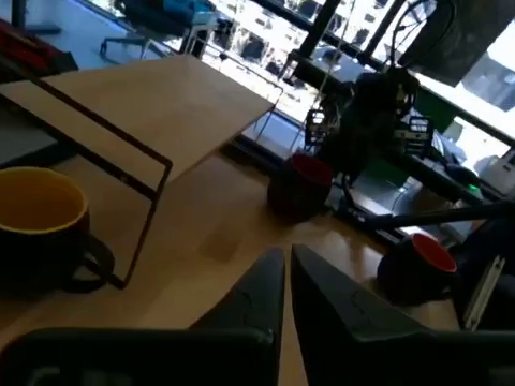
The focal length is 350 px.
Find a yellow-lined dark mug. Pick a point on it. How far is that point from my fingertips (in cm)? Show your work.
Where the fingertips would meet: pixel (284, 257), depth ≈ 11.0 cm
Yellow-lined dark mug: pixel (28, 241), depth ≈ 27.8 cm
Ahead = object depth - fingertip depth = 27.8 - 11.0 = 16.8 cm
Right of the fingertips ≈ -19.0 cm
Down from the fingertips ≈ 1.8 cm
Straight-line distance = √(ahead² + right² + down²) = √(16.8² + (-19.0)² + 1.8²) = 25.4 cm
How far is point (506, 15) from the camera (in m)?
1.17
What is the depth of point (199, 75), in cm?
60.4
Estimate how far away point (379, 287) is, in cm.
61.4
